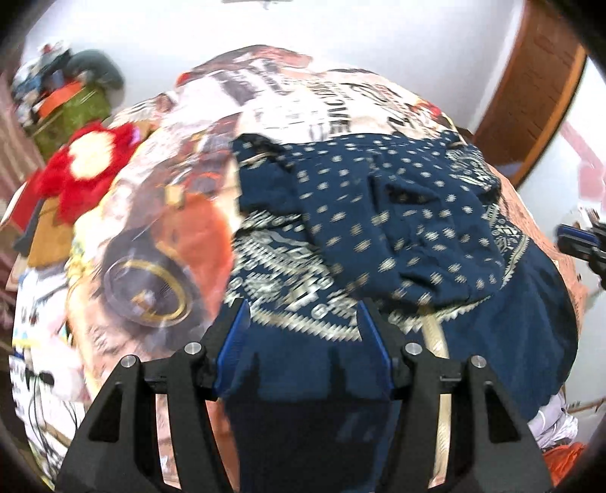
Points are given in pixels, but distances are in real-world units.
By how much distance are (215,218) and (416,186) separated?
0.824 ft

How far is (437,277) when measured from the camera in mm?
165

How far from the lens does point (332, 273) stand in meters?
0.222

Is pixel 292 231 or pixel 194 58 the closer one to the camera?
pixel 292 231

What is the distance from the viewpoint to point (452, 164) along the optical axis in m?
0.340

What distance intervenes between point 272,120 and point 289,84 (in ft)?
0.859

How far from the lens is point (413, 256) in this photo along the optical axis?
0.601ft

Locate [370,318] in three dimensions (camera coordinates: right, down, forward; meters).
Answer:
(0.030, 0.033, 0.098)

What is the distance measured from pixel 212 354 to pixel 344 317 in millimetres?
151

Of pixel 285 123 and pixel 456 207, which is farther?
pixel 285 123

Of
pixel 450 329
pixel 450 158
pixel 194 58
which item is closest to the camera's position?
pixel 450 329

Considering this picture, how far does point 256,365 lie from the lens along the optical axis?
19.9 centimetres

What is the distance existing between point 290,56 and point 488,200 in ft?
2.298

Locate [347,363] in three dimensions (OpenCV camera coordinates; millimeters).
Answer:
(38, 102, 179)

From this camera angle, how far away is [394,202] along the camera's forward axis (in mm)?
218

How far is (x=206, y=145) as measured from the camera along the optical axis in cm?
35.9

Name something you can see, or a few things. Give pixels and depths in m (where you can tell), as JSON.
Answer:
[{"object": "wooden door", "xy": [530, 87]}, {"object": "printed cover", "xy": [151, 235], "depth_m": 0.230}, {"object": "large navy garment", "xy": [378, 235], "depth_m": 0.200}, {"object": "red plush toy", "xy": [87, 170]}]

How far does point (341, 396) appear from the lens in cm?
16.2
